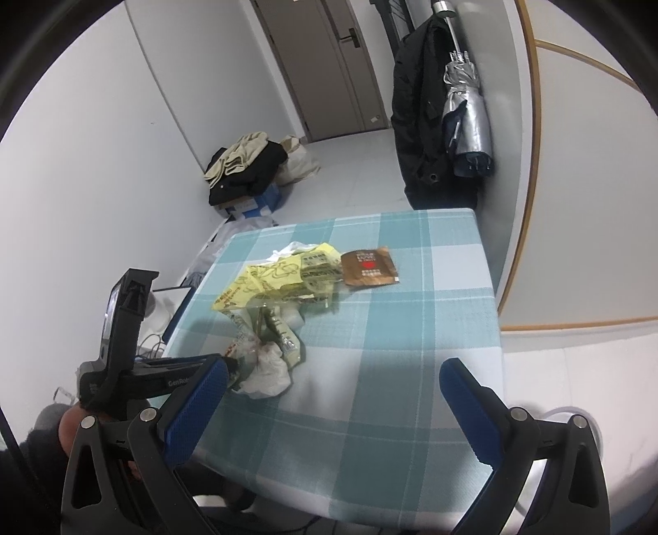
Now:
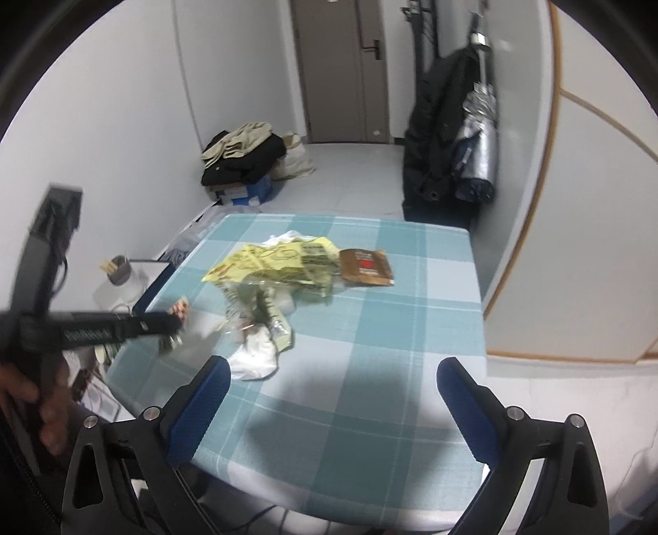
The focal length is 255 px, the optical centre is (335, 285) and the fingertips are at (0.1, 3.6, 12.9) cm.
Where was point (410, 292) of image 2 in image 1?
[416, 287]
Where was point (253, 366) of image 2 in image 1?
[268, 385]
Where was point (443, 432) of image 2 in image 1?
[459, 432]
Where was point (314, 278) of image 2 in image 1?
[316, 290]
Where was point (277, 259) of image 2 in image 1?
[278, 277]
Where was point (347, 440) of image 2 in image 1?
[363, 447]
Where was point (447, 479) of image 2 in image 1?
[464, 480]
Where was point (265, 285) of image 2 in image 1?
[269, 306]
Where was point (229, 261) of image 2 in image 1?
[234, 285]
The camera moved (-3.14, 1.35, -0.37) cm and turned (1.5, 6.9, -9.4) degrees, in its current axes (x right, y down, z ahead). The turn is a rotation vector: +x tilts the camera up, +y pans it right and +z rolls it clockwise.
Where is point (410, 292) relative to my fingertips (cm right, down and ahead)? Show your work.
In image 1: (416, 287)
Lens distortion: small
Without the rotation = (416, 287) rotated by (-1.5, -6.9, 9.4) degrees = (382, 304)
Shift in x = 382 − 410 = -28 px
Pixels from centre = 382 − 335 = 47 px
Depth = (focal length × move right − pixels from centre × move ahead) / shift = (255 × (-3.14) − 47 × (-0.37)) / (-28) = (-800.7 − (-17.39)) / (-28) = -783.31 / (-28) = 28.0 cm
Right of the camera ≈ 8.5 cm
Down from the camera ≈ 0.8 cm
Offset = (right, down, depth) − fingertips = (8.5, 0.8, 28.0) − (0.1, 3.6, 12.9) = (8.4, -2.8, 15.1) cm
Is that point where the fingertips would close? no
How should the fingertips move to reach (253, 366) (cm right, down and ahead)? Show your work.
In image 1: (268, 385)
Lens distortion: small
Without the rotation = (268, 385) rotated by (-1.5, -6.9, 9.4) degrees = (216, 382)
Shift in x = 216 − 253 = -37 px
Pixels from centre = 216 − 335 = -119 px
Depth = (focal length × move right − pixels from centre × move ahead) / shift = (255 × (-3.14) − (-119) × (-0.37)) / (-37) = (-800.7 − 44.03) / (-37) = -844.73 / (-37) = 22.8 cm
Right of the camera ≈ -7.9 cm
Down from the camera ≈ 7.8 cm
Offset = (right, down, depth) − fingertips = (-7.9, 7.8, 22.8) − (0.1, 3.6, 12.9) = (-8.0, 4.2, 9.9) cm
Is that point where the fingertips would close? no
